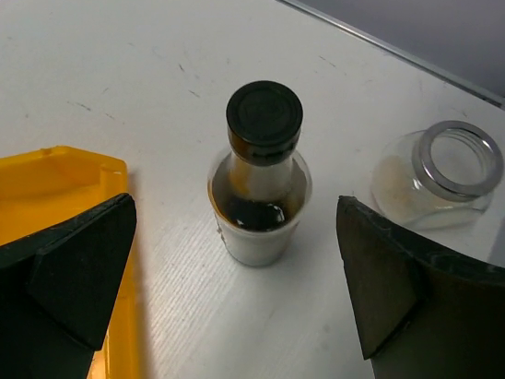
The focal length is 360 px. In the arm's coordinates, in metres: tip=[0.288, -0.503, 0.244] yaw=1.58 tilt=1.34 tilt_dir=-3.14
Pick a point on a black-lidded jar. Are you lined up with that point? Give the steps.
Black-lidded jar: at (259, 183)
Going straight down, the gripper lands at: (238, 281)
Error right in the image ≈ 0.012 m
Error up in the image ≈ 0.018 m
Image right, in the arm's axes = (cos(yaw), sin(yaw)) = (cos(1.58), sin(1.58)) = (-0.009, 1.000)
Image up, in the arm's axes = (-sin(yaw), cos(yaw)) = (-1.000, -0.009)
Move = error right × image right + error up × image up = 0.012 × (-0.009, 1.000) + 0.018 × (-1.000, -0.009) = (-0.018, 0.012) m
New position = tip + move = (0.288, -0.503) + (-0.018, 0.012) = (0.270, -0.491) m
Distance to move = √((-0.018)² + 0.012²) = 0.022 m
Lined up (within 0.02 m)? 0.022 ≥ 0.02, so no
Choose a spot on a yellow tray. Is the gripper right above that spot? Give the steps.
Yellow tray: at (17, 195)
Going straight down, the gripper lands at: (238, 281)
Error right in the image ≈ -0.232 m
Error up in the image ≈ 0.082 m
Image right, in the arm's axes = (cos(yaw), sin(yaw)) = (cos(1.58), sin(1.58)) = (-0.009, 1.000)
Image up, in the arm's axes = (-sin(yaw), cos(yaw)) = (-1.000, -0.009)
Move = error right × image right + error up × image up = -0.232 × (-0.009, 1.000) + 0.082 × (-1.000, -0.009) = (-0.080, -0.233) m
New position = tip + move = (0.288, -0.503) + (-0.080, -0.233) = (0.208, -0.736) m
Distance to move = √((-0.080)² + (-0.233)²) = 0.246 m
Lined up (within 0.02 m)? 0.246 ≥ 0.02, so no
